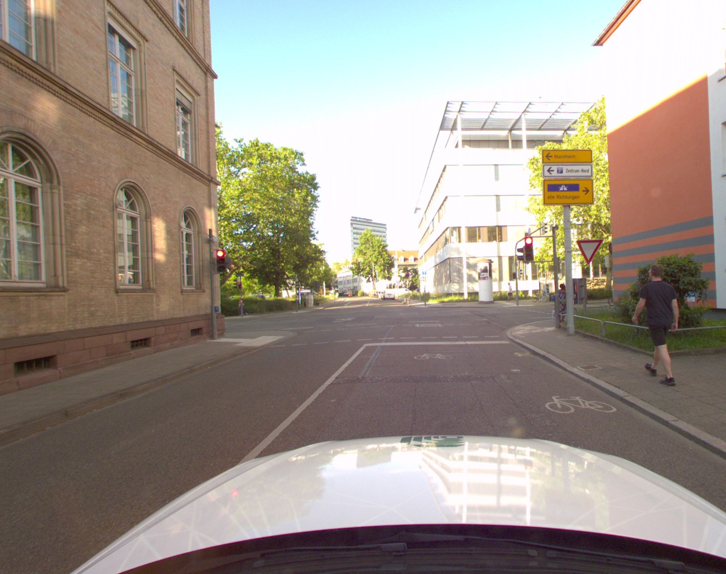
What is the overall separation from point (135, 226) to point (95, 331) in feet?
11.2

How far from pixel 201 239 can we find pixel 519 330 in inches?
467

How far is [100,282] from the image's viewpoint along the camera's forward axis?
1006cm

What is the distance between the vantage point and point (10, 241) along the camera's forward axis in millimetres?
8314

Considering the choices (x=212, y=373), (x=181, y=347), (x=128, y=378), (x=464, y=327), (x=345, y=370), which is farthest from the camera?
(x=464, y=327)

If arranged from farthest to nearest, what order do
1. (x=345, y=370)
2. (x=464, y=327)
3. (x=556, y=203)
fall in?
(x=464, y=327), (x=556, y=203), (x=345, y=370)

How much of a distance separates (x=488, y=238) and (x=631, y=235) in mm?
37631

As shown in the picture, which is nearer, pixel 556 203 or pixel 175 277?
pixel 556 203

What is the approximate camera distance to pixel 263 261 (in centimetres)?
4981

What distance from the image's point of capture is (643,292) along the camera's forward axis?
17.4ft

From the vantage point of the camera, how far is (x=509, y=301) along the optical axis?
118 feet

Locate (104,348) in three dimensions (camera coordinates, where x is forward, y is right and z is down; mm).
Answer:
(9949, -5740, 1397)

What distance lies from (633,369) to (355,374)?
196 inches

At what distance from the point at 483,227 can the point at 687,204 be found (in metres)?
35.3

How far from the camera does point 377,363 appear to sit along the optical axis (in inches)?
328

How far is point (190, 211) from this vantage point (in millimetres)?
14540

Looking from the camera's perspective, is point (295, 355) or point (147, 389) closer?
point (147, 389)

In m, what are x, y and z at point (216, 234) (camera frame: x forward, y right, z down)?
(16.12, -5.45, -2.02)

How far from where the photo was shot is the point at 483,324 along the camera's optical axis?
15865 millimetres

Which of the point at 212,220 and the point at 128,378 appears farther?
the point at 212,220

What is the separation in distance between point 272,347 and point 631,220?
14.5 m

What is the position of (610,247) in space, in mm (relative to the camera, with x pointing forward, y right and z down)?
(16820, 11916, -1877)

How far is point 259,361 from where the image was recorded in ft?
33.2
